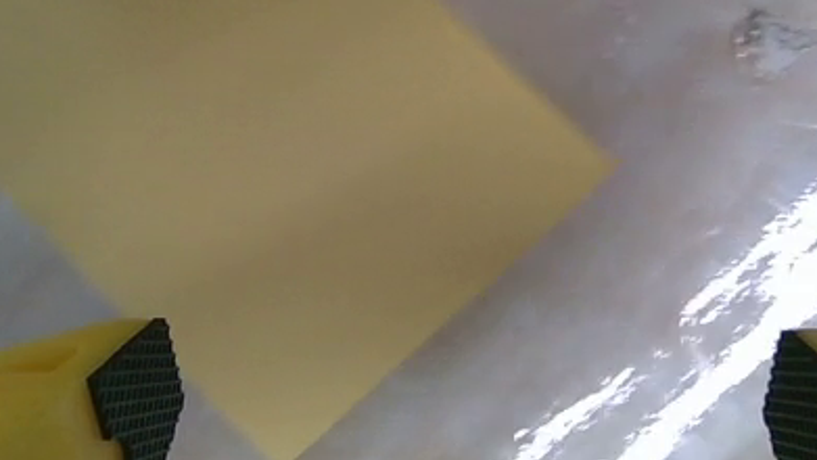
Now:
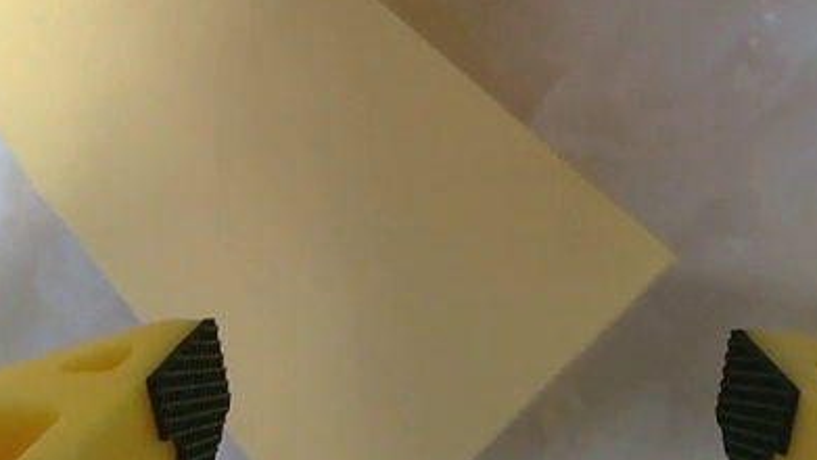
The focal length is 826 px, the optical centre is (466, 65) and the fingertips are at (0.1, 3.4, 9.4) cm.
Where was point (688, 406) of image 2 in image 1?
[557, 306]
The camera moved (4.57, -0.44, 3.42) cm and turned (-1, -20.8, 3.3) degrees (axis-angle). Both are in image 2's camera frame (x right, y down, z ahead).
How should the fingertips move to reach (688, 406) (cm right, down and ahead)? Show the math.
Same point in image 1: (557, 306)
Lens distortion: small
Corrected for the turn = (557, 306) rotated by (1, 20.8, -3.3) degrees = (903, 302)
Parallax in x = 903 - 688 = 215 px
Pixels from centre = 903 - 466 = 437 px
Depth = (focal length * move right - pixels from centre * move ahead) / parallax = (826 * 4.57 - 437 * 3.42) / 215 = (3774.82 - 1494.54) / 215 = 2280.28 / 215 = 10.6 cm
Right of the camera = (x - centre x) * depth / focal length = (688 - 466) * 10.6 / 826 = 2.8 cm
Down from the camera = (y - centre y) * depth / focal length = (406 - 65) * 10.6 / 826 = 4.4 cm
From the fingertips = (right, down, depth) - fingertips = (2.8, 4.4, 10.6) - (0.1, 3.4, 9.4) = (2.7, 1.0, 1.2) cm
Is that point where the fingertips would close? maybe
